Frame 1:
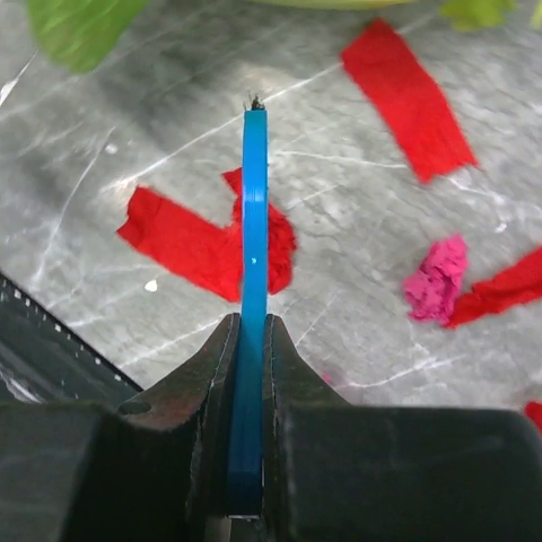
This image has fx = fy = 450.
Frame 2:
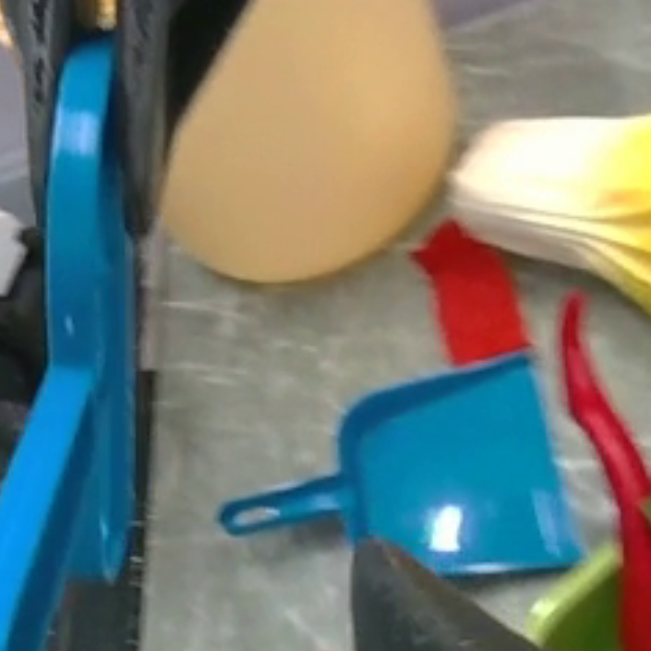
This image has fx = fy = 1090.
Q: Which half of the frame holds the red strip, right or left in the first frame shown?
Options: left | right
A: right
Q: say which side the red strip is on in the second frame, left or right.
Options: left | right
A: right
